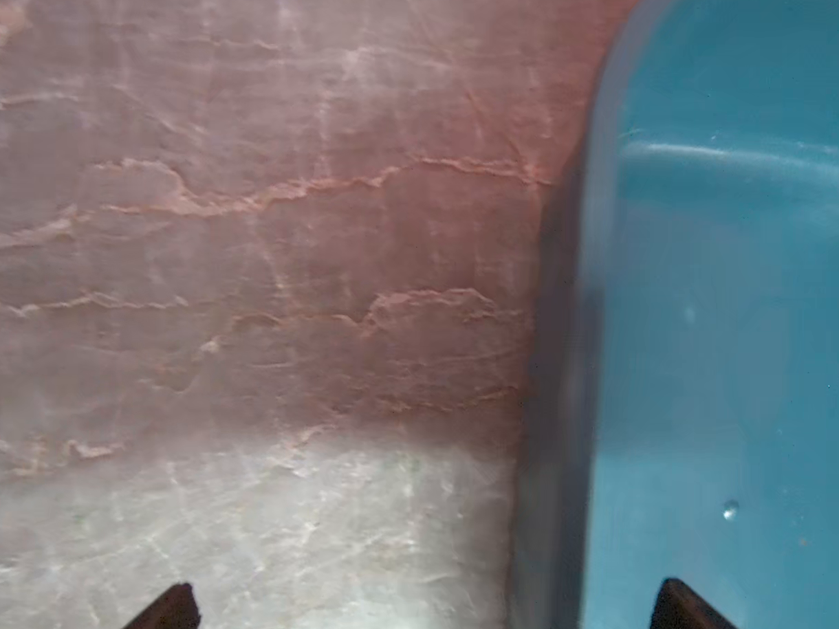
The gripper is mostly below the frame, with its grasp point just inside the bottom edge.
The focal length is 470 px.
Operator: Do you know how far the fingertips are from the teal container at (808,420)?
Robot: 13.9 cm
